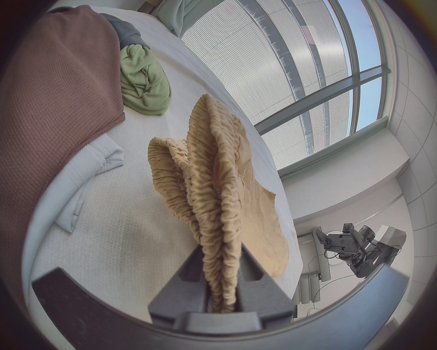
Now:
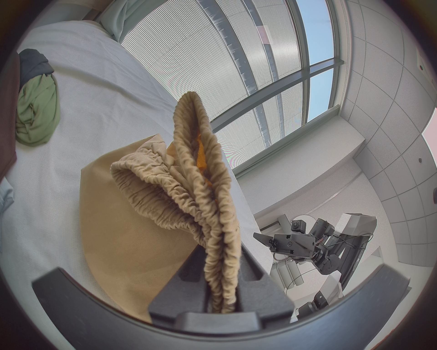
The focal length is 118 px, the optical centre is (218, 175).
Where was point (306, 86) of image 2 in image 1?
[357, 94]
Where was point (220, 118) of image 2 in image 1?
[268, 120]
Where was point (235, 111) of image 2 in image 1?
[285, 114]
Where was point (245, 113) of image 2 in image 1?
[293, 118]
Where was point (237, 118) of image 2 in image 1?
[286, 121]
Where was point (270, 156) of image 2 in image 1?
[314, 163]
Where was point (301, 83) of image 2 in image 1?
[351, 90]
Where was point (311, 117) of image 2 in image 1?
[359, 127]
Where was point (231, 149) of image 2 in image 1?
[276, 151]
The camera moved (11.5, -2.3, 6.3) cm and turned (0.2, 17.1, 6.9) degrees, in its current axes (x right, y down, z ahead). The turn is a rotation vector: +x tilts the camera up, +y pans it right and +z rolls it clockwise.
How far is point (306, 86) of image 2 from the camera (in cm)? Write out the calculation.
Match in image 1: (357, 94)
Lens distortion: too large to triangulate
Estimated depth ~ 122.7 cm
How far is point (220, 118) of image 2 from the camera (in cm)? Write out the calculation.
Match in image 1: (268, 120)
Lens distortion: too large to triangulate
Estimated depth ~ 136.6 cm
